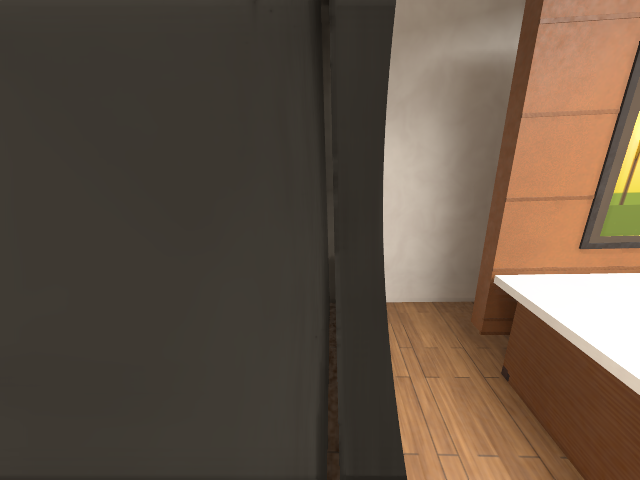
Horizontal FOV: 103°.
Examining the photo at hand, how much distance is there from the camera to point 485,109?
8.861 ft

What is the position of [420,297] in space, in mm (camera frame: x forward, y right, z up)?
(3428, 1363, -780)

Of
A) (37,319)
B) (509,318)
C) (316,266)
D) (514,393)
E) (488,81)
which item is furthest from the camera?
(488,81)

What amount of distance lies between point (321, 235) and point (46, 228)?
1.500 metres

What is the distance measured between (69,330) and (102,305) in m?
0.011

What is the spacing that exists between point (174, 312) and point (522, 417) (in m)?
2.727

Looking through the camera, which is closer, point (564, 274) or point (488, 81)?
point (564, 274)

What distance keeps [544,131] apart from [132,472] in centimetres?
256.8

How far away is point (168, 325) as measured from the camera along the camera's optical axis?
115 millimetres

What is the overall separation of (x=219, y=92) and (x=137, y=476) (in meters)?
0.206

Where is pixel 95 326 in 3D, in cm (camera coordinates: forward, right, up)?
(8.0, -7.1, -2.7)

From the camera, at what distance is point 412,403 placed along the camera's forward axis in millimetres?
2046

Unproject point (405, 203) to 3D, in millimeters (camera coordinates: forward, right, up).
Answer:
(3047, 1030, 440)

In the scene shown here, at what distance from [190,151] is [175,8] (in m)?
0.068

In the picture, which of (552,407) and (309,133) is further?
(552,407)

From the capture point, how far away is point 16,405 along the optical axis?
0.197ft

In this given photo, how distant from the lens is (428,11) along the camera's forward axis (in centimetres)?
246.4

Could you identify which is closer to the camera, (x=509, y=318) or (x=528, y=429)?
(x=528, y=429)

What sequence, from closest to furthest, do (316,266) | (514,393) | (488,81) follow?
(316,266) < (514,393) < (488,81)

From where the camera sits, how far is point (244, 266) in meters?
0.214

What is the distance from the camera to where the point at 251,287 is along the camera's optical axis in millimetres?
231

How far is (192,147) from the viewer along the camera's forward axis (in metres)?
0.138

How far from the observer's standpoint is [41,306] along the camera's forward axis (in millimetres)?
66
